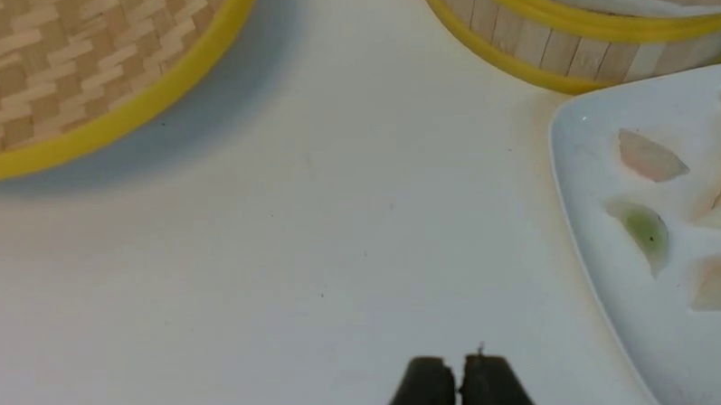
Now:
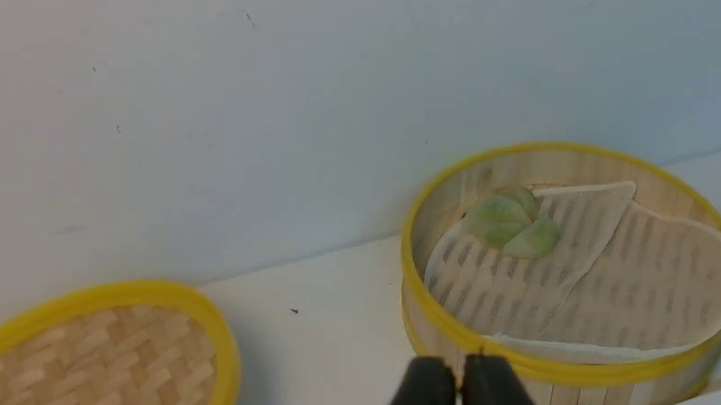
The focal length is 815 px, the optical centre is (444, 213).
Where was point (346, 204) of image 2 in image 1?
out of view
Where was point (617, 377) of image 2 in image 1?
[676, 19]
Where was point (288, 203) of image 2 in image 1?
out of view
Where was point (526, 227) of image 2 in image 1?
out of view
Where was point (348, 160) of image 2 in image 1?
out of view
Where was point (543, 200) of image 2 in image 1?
out of view
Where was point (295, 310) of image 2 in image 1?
out of view
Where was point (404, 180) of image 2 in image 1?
out of view
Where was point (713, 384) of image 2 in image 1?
out of view
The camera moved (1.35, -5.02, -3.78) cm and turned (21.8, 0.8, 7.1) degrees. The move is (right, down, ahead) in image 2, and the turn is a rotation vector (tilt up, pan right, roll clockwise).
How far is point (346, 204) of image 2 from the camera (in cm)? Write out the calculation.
Same point in image 1: out of view, so can't triangulate
Depth by eye ≈ 70.8 cm
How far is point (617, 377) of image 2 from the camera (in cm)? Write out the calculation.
Same point in image 1: (676, 19)
Lens distortion: small
With the camera's turn undone = (676, 19) rotated by (-21.8, -0.8, -7.1) degrees = (653, 307)
Disparity in y = 307 - 377 = -70 px
Pixels from centre = 307 - 213 = 94 px
Depth = (focal length · move down - pixels from centre · move ahead) / disparity = (815 · (-5.02) - 94 · (-3.78)) / (-70) = (-4091.3 - (-355.32)) / (-70) = -3735.98 / (-70) = 53.4 cm
